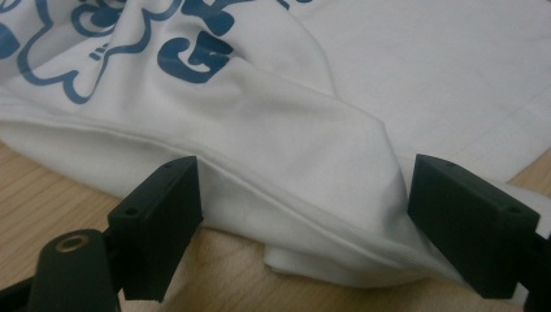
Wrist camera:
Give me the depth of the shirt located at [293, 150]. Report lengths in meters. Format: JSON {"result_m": 0.096}
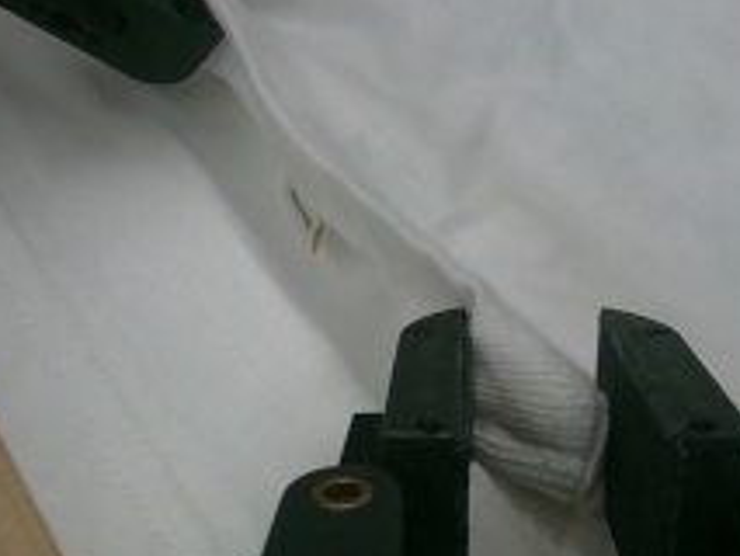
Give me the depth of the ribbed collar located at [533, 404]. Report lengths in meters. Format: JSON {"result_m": 0.091}
